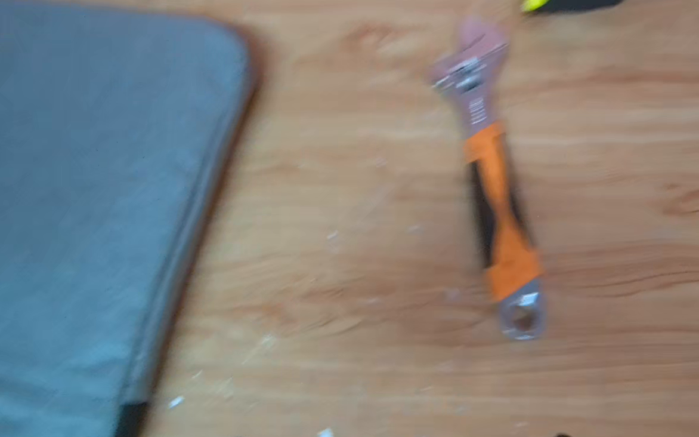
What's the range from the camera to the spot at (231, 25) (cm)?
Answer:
Approximately 35cm
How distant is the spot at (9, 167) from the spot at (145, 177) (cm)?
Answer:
Approximately 9cm
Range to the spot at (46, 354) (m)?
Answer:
Approximately 0.25m
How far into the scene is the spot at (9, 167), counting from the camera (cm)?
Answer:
Approximately 30cm
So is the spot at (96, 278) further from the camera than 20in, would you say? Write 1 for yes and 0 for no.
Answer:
0
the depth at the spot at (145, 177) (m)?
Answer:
Approximately 0.29m
